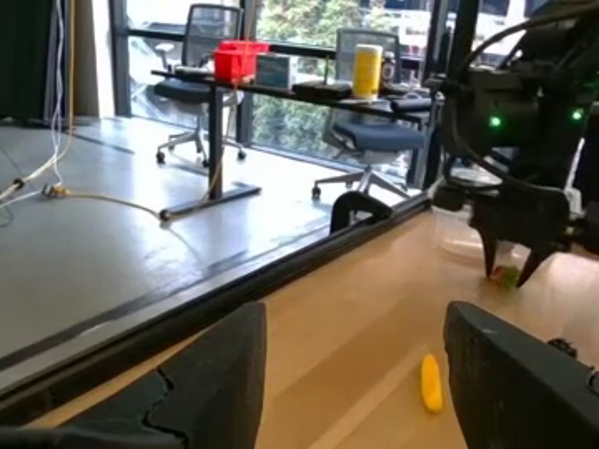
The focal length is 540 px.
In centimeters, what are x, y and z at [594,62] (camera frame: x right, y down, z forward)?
(25.5, -14.0, 46.0)

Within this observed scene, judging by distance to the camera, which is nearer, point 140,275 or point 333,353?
point 333,353

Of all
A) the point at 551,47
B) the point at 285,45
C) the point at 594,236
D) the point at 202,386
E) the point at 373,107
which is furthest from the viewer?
the point at 285,45

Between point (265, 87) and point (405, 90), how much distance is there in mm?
629

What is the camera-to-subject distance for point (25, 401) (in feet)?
1.091

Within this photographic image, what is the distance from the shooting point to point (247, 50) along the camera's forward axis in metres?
2.516

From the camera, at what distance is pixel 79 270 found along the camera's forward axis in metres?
2.348

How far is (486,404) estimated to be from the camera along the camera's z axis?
0.277 ft

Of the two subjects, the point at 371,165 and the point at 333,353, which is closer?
the point at 333,353

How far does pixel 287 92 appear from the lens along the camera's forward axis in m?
2.342

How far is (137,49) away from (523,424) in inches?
200.63

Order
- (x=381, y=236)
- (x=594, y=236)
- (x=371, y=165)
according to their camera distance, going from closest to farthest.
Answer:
(x=594, y=236) < (x=381, y=236) < (x=371, y=165)

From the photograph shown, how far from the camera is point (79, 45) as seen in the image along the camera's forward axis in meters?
4.658

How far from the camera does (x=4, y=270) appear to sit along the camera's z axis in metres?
2.294

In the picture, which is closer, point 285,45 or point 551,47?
point 551,47

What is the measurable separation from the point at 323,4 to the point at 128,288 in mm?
2407

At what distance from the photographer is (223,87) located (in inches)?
102.82

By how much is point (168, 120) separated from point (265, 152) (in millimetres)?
1124

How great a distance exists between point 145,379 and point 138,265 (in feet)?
8.139

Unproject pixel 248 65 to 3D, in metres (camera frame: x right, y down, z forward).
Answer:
(-0.236, -0.741, 2.535)

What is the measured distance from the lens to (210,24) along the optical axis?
3685 millimetres

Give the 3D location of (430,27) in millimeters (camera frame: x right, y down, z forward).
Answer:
(790, -1192, 3262)

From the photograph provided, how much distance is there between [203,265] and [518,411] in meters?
2.474
